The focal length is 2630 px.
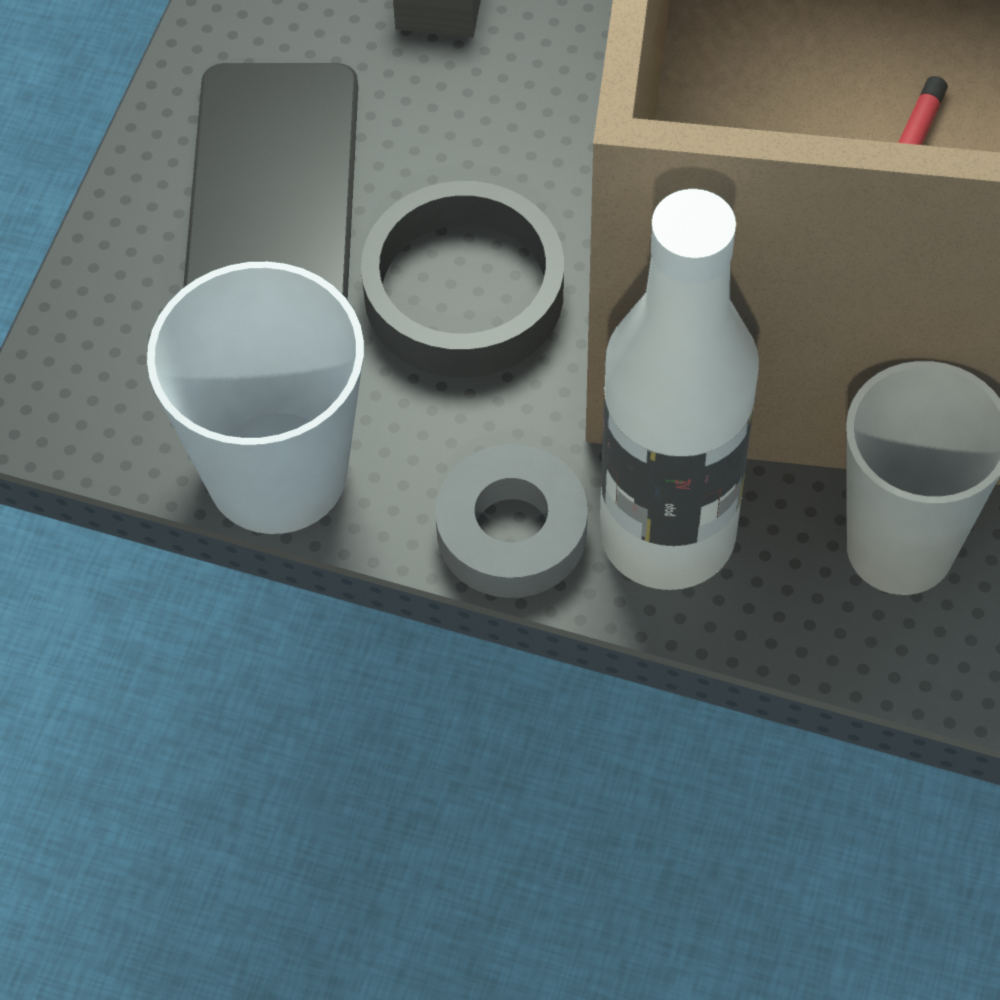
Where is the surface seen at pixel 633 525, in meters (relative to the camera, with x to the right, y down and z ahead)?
(0.056, 0.011, 1.097)

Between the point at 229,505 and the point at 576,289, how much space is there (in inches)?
7.81

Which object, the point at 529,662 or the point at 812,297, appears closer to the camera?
the point at 812,297

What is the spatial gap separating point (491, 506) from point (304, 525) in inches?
3.25

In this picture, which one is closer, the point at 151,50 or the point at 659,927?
the point at 151,50

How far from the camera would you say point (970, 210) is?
0.988m

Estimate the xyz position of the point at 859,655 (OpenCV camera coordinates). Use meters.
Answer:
(0.153, 0.066, 1.120)

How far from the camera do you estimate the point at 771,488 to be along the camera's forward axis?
45.69 inches

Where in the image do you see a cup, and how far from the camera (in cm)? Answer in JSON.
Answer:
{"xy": [923, 454], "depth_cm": 112.1}

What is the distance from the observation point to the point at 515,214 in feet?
3.968

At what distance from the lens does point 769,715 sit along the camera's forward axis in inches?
44.57

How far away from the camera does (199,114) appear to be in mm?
1257

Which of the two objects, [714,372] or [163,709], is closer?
[714,372]

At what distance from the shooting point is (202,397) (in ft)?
3.744

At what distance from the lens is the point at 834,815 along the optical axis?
195.4 centimetres

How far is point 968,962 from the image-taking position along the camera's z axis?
1.897 m

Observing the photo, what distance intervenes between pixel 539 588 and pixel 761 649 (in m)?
0.099

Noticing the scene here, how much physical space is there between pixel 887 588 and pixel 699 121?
0.262 metres
